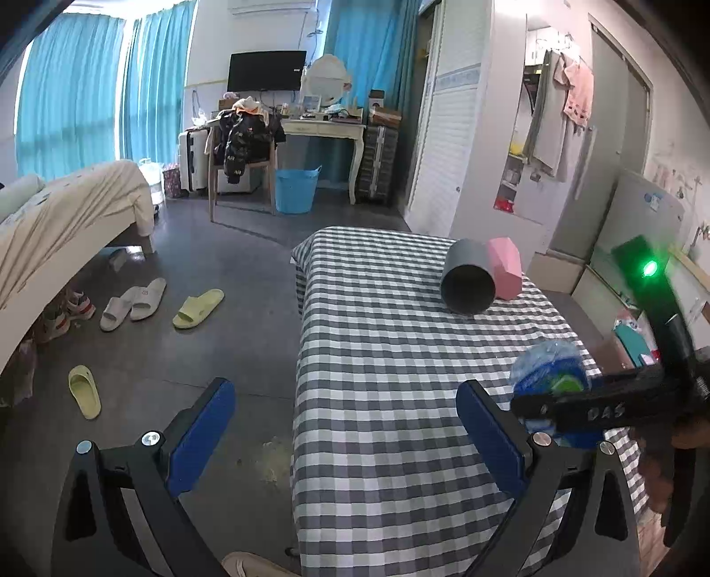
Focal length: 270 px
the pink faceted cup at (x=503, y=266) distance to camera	13.7 inches.
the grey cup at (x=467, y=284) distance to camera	13.6 inches.
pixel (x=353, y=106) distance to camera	78.9 inches.
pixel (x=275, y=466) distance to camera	23.9 inches.
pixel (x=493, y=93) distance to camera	32.0 inches.
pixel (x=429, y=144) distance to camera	62.4 inches.
